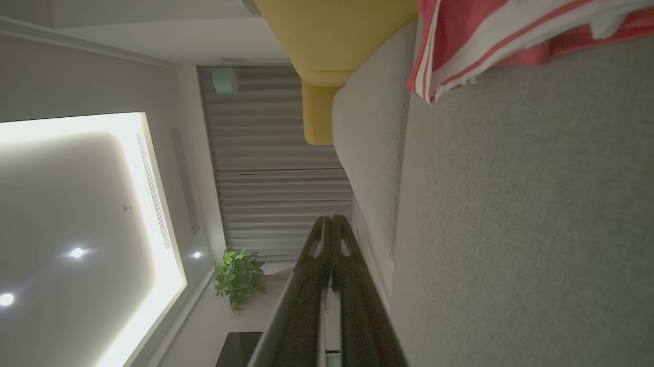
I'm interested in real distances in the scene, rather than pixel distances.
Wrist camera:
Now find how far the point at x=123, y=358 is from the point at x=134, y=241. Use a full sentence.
From the point at x=134, y=241 to the point at x=123, y=358 it is 115.2 cm.

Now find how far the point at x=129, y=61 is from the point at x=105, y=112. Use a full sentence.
From the point at x=105, y=112 to the point at x=129, y=61 it is 63.0 cm.

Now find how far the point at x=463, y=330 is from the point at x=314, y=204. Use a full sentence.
From the point at x=314, y=204 to the point at x=463, y=330 it is 376.1 cm.

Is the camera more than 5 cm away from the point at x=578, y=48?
Yes.

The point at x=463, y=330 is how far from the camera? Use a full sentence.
Relative to the camera, the point at x=463, y=330 sits at a depth of 20.4 cm.

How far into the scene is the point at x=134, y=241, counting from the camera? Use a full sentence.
The point at x=134, y=241 is at a depth of 278.3 cm.

